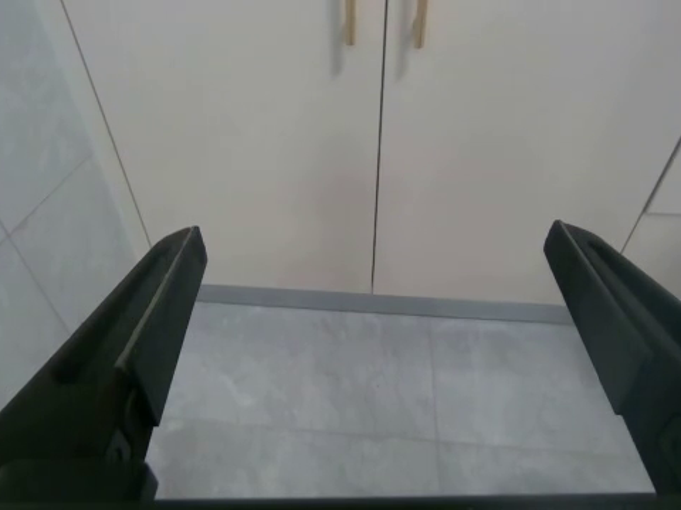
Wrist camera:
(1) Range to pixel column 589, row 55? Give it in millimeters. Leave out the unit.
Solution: 564
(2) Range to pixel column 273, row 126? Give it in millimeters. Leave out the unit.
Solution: 669
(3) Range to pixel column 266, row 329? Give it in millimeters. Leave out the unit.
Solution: 984
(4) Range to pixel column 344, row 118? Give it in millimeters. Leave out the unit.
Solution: 651
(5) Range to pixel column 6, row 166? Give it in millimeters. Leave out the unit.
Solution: 545
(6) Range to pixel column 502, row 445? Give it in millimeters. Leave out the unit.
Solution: 786
